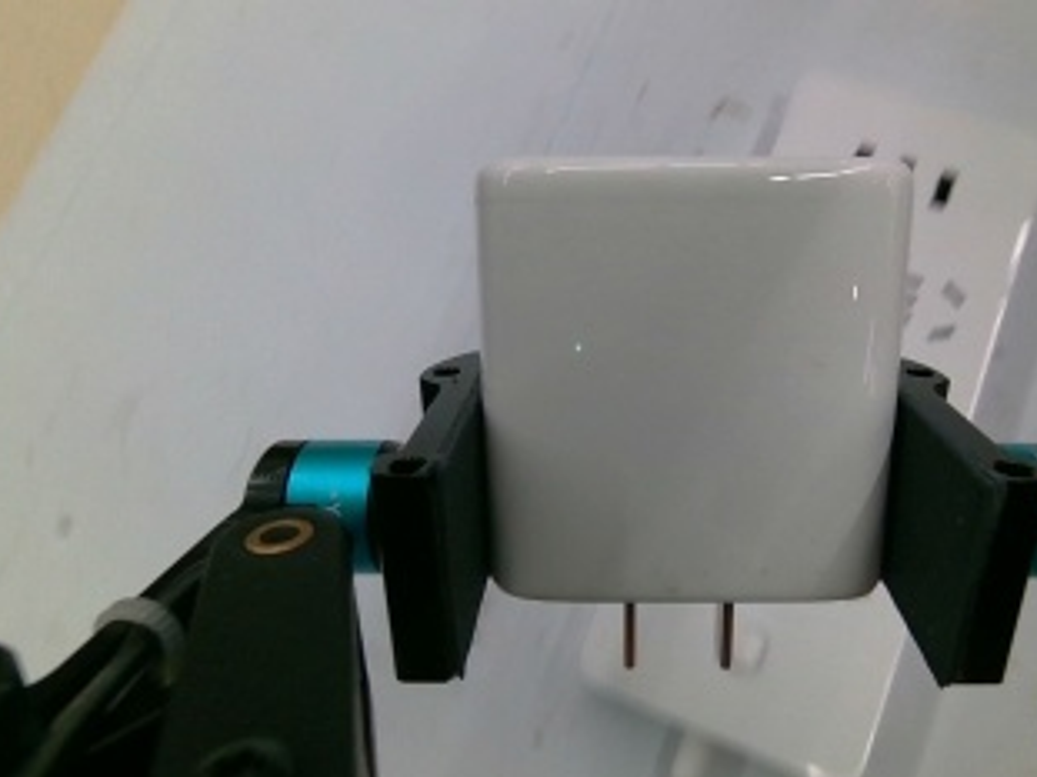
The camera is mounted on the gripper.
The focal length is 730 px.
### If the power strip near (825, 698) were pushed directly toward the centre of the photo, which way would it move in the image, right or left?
Left

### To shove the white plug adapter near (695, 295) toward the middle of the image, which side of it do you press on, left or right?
Right

